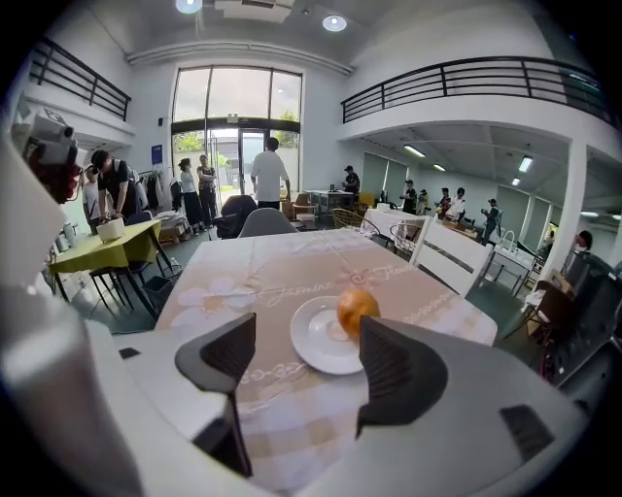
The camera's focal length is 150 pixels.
dist the small white plate at (317, 338) to point (296, 292) = 12cm
